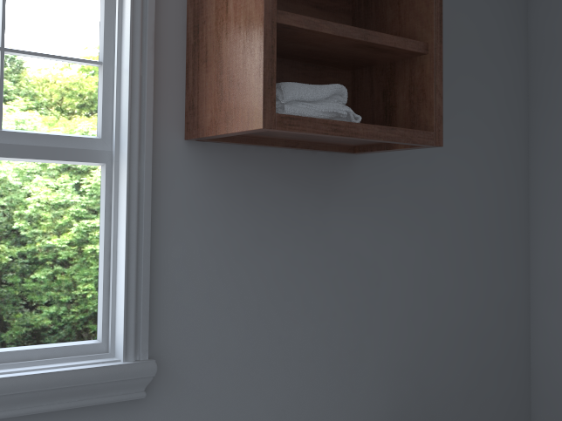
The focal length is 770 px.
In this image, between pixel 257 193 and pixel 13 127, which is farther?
pixel 13 127

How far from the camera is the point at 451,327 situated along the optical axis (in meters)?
2.78

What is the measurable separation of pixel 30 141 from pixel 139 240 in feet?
1.20

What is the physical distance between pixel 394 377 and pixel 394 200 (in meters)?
0.59

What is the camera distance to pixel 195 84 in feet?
6.77

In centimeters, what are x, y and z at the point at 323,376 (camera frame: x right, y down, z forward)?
(13, 51, 241)

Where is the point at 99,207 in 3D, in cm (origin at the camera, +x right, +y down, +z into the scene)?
(-332, -5, 1407)

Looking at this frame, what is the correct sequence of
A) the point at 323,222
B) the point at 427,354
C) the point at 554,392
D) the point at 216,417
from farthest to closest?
the point at 554,392 > the point at 427,354 > the point at 323,222 > the point at 216,417

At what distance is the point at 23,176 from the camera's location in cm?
1372

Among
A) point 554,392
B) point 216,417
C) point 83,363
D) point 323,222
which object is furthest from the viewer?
point 554,392

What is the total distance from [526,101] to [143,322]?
186cm

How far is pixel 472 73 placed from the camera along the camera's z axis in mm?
2873

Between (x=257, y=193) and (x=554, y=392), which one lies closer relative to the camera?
(x=257, y=193)

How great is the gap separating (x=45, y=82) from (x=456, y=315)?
12810 mm

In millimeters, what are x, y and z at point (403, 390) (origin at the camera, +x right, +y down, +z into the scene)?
(410, 601, 2628)

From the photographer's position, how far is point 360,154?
2513 mm

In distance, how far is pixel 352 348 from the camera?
249cm

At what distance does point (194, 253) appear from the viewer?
212 centimetres

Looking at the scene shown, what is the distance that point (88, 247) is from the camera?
1387 centimetres

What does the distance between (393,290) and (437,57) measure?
31.8 inches

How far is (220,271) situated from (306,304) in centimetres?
34

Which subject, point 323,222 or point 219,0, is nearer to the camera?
point 219,0

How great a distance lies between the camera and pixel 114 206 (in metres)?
2.00
